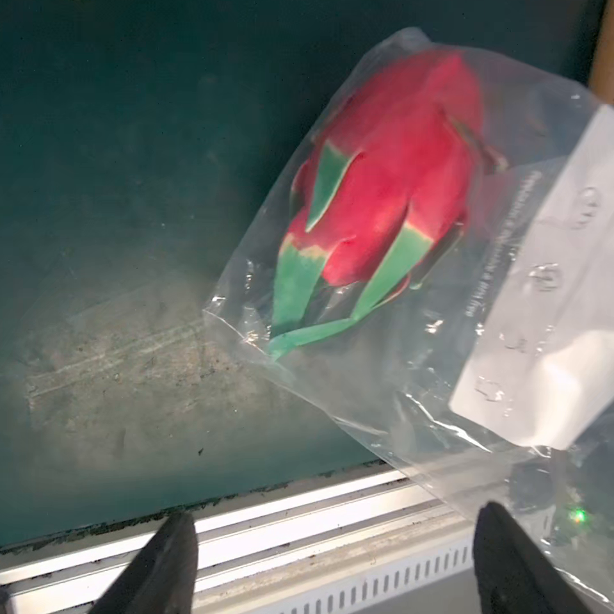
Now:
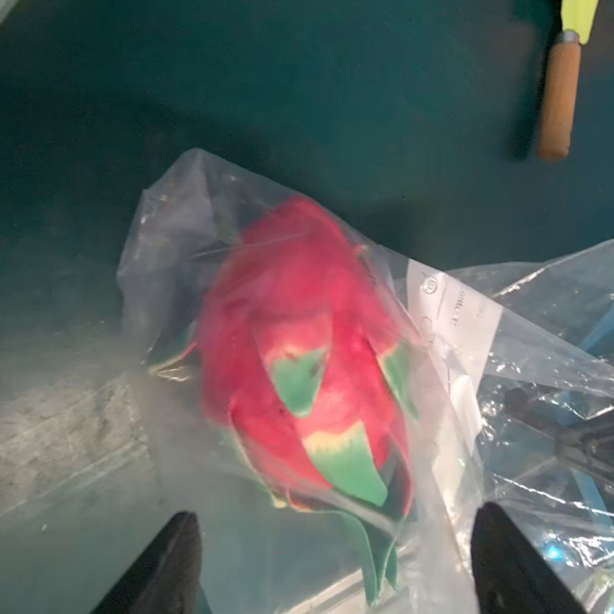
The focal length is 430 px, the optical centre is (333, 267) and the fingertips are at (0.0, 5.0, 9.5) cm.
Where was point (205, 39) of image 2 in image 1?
out of view
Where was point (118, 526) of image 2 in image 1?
[169, 388]
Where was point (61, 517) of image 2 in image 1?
[127, 372]
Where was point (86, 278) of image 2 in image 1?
[153, 187]
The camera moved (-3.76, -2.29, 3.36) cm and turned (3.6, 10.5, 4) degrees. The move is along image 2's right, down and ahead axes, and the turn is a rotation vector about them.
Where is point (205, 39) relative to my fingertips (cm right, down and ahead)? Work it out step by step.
In image 1: out of view, so can't triangulate
Depth ~ 19.8 cm
Right of the camera ~ -5.9 cm
Down from the camera ~ -9.9 cm
From the fingertips = (right, down, depth) - fingertips = (-5.9, -9.9, 19.8) - (0.0, 5.0, 9.5) = (-5.9, -14.9, 10.3) cm
Would the fingertips close on that exact spot? no
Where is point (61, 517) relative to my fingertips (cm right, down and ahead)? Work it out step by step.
In image 1: (127, 372)
Lens distortion: small, but non-square pixels can throw off triangulation
Depth ~ 19.5 cm
Right of the camera ~ -12.3 cm
Down from the camera ~ 10.5 cm
From the fingertips = (right, down, depth) - fingertips = (-12.3, 10.5, 19.5) - (0.0, 5.0, 9.5) = (-12.3, 5.5, 10.0) cm
Would the fingertips close on that exact spot? no
